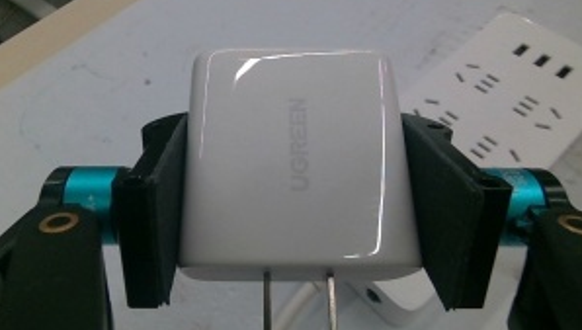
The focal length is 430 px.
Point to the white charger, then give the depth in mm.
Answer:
[291, 166], 94 mm

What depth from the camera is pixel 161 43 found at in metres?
0.342

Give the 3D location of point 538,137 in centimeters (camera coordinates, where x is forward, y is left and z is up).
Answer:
(24.9, -13.8, 1.6)

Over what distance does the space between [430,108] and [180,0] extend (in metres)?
0.243

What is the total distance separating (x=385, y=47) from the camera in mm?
332

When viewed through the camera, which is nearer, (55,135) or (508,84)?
(508,84)

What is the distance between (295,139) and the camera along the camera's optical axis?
0.314 feet

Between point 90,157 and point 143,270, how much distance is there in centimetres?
23.4

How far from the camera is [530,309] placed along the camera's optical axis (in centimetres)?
7.4

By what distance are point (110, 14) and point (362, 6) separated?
0.749 feet

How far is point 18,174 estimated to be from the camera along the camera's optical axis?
0.275m

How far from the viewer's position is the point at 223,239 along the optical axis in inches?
3.49

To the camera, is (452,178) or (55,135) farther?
(55,135)

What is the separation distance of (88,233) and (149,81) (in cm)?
27.6

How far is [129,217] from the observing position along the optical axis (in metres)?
0.075

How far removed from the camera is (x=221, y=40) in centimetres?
34.2

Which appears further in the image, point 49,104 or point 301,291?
point 49,104

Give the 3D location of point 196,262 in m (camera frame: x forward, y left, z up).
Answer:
(0.088, 0.020, -0.020)
